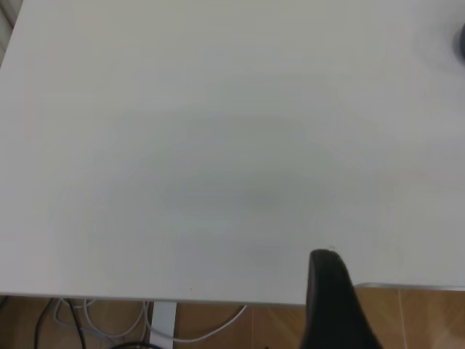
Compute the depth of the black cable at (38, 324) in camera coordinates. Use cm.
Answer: 118.6
